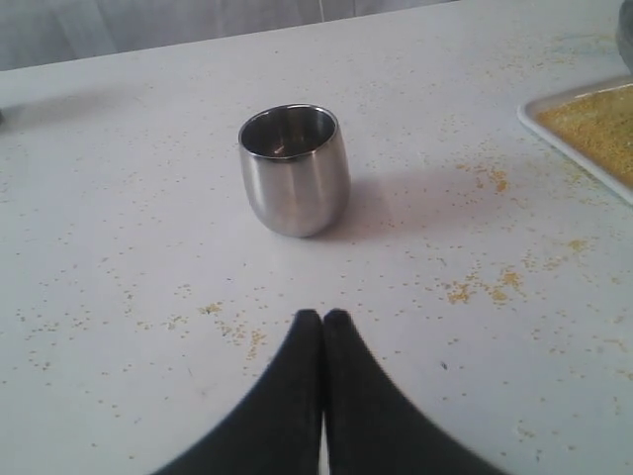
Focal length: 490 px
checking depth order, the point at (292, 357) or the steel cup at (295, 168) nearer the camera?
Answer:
The point at (292, 357) is nearer the lens.
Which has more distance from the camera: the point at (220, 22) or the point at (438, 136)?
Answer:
The point at (220, 22) is deeper.
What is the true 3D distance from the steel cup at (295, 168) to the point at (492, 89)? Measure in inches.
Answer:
That's roughly 10.8 inches.
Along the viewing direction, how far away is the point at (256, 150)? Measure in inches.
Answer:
It's 13.3 inches away.
